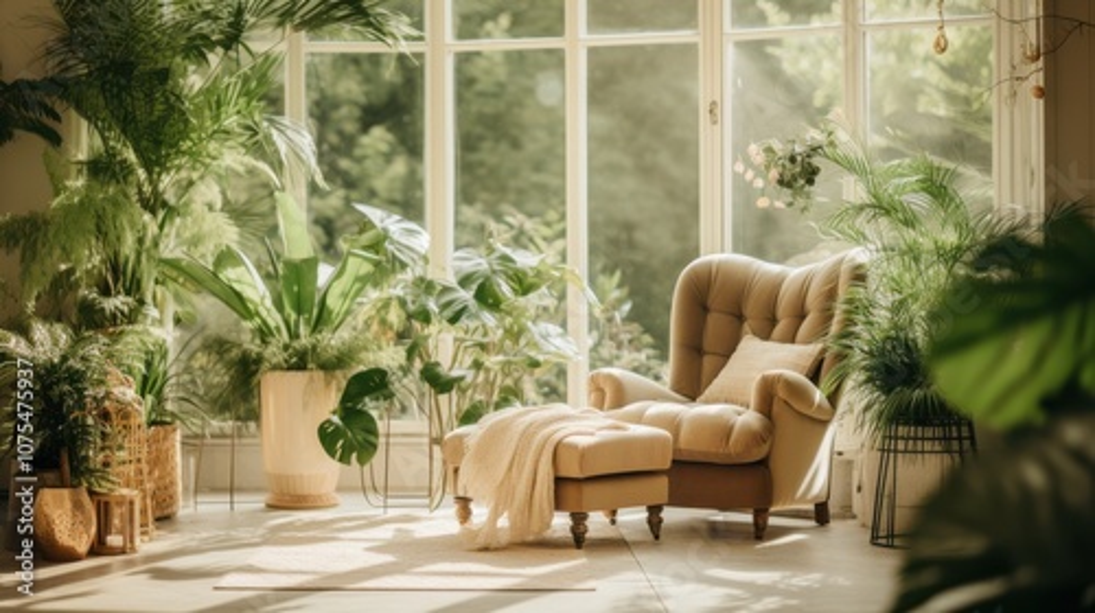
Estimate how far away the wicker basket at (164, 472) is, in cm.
648.8
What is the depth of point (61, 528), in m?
5.53
